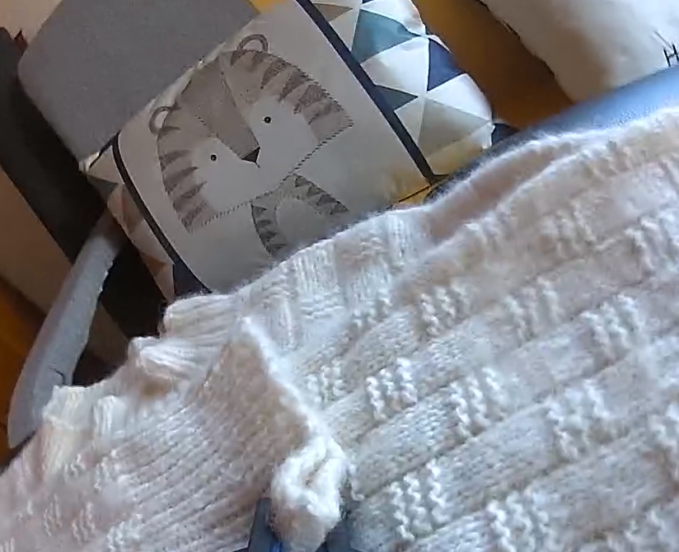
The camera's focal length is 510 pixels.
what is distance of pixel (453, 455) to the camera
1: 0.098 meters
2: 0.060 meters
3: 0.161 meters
1
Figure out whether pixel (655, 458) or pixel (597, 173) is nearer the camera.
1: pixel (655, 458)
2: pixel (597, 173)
1
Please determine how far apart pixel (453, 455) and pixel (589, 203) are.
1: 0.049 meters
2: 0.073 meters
2
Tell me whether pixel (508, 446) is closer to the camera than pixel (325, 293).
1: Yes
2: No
1
